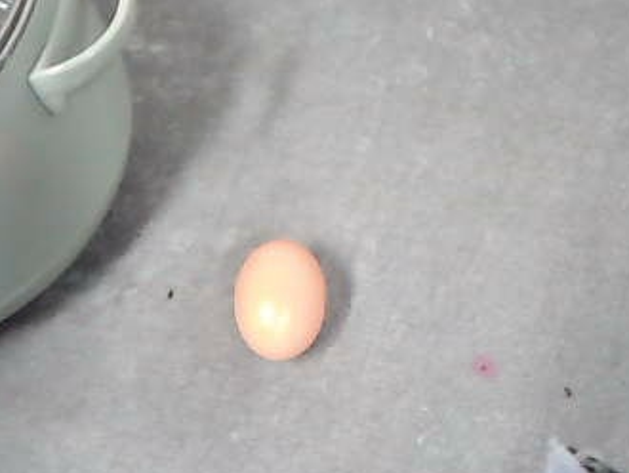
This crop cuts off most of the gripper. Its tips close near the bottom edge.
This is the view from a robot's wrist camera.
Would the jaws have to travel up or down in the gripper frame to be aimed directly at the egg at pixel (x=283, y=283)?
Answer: down
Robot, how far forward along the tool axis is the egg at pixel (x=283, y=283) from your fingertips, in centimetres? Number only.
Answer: 24.6
